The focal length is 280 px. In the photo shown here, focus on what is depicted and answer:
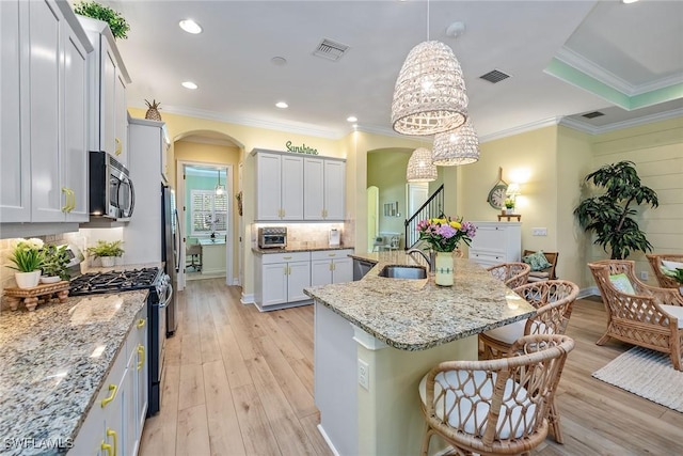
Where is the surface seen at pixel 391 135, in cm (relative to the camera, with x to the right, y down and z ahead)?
(92, -172, 528)

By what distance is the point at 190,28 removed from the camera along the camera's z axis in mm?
2508

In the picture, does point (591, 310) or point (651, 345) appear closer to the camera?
point (651, 345)

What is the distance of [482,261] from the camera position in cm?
510

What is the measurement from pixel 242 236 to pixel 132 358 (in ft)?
12.1

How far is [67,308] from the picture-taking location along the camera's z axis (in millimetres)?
1551

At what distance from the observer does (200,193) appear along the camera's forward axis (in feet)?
28.2

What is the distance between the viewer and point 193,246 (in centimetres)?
746

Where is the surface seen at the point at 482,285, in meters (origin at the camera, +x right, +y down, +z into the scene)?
(1.04, 0.42, 2.09)

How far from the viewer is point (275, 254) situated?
4.41 metres

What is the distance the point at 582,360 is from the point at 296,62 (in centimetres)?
425

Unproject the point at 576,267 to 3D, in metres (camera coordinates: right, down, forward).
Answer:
(4.15, 0.70, 5.02)

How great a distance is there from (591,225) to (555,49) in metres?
3.44

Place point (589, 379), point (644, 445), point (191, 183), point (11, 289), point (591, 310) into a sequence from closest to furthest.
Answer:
point (11, 289)
point (644, 445)
point (589, 379)
point (591, 310)
point (191, 183)

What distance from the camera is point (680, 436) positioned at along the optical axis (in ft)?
6.09

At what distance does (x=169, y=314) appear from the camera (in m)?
3.31

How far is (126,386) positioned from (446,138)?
2.97 metres

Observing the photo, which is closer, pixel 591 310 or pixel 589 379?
pixel 589 379

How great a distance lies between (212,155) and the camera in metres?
5.90

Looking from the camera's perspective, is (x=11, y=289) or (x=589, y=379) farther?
(x=589, y=379)

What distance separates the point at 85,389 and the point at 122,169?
68.6 inches

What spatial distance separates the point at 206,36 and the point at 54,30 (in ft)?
5.23

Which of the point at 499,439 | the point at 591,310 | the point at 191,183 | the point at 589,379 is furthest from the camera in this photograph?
the point at 191,183
